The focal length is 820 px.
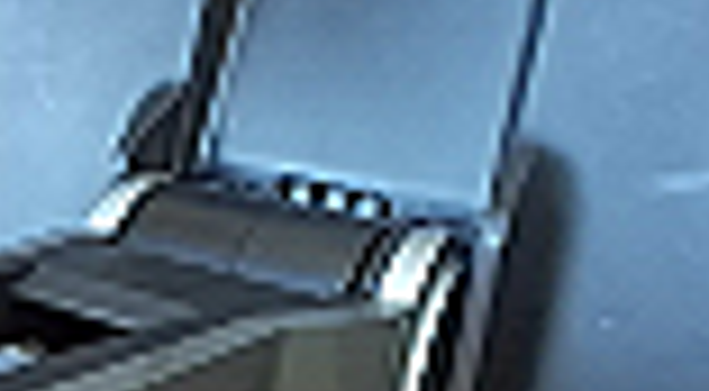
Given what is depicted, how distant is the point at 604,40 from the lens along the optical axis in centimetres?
43.4

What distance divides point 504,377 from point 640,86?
159mm

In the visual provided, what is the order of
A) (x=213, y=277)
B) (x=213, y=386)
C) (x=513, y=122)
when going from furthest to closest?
(x=513, y=122) > (x=213, y=277) > (x=213, y=386)

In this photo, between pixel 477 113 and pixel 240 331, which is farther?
pixel 477 113

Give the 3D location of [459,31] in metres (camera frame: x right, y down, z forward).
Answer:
(0.056, -0.089, 0.468)

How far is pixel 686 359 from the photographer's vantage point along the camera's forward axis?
0.407 metres

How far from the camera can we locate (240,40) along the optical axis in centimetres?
52.0

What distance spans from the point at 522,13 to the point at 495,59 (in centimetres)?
2.7

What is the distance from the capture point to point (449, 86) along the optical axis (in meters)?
0.466

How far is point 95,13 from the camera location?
21.50 inches

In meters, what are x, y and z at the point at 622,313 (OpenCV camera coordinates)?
(0.129, 0.058, 0.415)

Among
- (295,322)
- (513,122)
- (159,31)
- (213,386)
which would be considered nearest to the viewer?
(213,386)

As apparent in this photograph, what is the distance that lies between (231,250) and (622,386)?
20.1cm

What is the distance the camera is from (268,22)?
515 millimetres

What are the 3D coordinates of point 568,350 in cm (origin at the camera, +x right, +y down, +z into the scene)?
(10.4, 7.7, 41.8)

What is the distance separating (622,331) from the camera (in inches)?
16.29

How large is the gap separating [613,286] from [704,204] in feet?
0.184

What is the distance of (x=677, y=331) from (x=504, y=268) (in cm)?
8.5

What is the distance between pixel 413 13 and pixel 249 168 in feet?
0.437

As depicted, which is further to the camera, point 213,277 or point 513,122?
point 513,122

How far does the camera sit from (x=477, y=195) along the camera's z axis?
450mm

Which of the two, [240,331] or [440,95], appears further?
[440,95]

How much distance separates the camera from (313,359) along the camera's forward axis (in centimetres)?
30.5
